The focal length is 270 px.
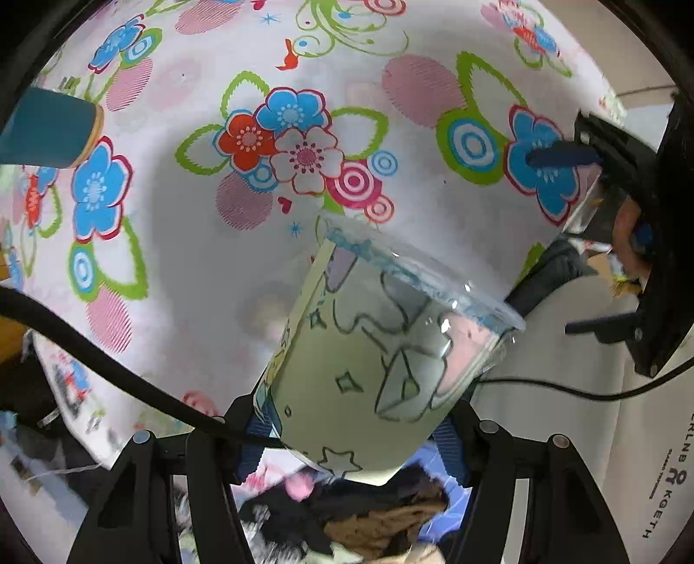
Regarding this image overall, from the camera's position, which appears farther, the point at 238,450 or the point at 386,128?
the point at 386,128

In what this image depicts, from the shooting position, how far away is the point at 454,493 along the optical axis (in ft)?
2.317

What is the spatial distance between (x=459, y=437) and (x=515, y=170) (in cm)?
17.2

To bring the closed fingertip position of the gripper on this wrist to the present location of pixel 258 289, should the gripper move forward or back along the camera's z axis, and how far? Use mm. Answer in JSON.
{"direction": "forward", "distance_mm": 25}

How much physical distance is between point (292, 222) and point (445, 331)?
0.373 ft

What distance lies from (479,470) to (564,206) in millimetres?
204

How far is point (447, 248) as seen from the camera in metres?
0.156

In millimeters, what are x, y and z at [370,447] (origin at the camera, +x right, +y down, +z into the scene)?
(7, 45, 74)

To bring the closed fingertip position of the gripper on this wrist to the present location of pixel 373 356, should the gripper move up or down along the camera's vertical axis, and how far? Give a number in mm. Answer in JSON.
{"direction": "up", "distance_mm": 21}

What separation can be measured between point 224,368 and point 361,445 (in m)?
0.132

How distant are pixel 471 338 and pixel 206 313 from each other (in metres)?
0.156

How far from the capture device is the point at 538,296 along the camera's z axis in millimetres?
280

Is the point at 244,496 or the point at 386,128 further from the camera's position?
the point at 244,496

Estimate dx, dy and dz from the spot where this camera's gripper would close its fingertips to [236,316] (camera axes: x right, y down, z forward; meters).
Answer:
(-0.072, -0.026, 0.029)

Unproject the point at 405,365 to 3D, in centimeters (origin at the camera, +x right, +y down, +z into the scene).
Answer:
(1.4, 1.6, 6.5)

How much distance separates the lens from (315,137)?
0.132 metres

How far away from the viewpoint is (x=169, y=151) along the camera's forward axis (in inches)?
4.90

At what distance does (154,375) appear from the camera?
16.7 centimetres

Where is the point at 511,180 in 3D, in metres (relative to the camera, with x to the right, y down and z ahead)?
(0.111, -0.084, 0.145)

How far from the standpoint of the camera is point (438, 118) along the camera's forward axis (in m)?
0.132

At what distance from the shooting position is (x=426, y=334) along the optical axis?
0.206ft

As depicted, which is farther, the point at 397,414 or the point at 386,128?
the point at 386,128

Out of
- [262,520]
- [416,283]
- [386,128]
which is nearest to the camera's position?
[416,283]

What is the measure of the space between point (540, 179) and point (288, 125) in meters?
0.179

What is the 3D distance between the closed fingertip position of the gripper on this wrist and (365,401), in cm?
6.2

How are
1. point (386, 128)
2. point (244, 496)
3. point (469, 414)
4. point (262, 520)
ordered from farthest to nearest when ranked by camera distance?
point (262, 520) > point (244, 496) > point (386, 128) > point (469, 414)

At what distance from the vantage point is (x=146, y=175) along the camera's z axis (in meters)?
0.127
